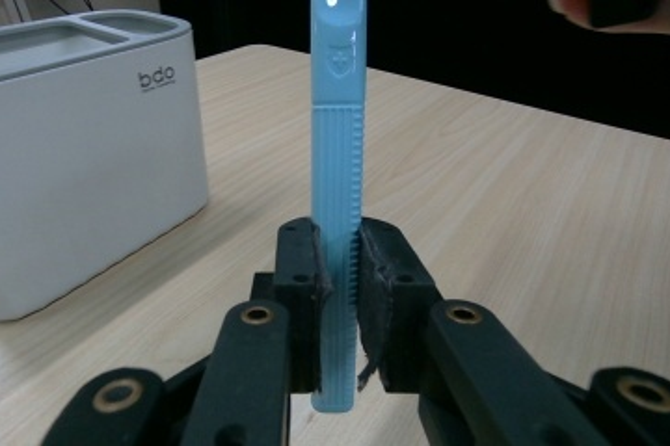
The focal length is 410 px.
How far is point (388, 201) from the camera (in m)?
0.287
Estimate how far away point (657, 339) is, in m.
0.200
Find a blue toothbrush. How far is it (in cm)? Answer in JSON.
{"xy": [339, 119], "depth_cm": 8.5}
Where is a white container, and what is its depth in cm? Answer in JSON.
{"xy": [58, 175], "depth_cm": 17.9}
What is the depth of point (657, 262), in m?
0.244
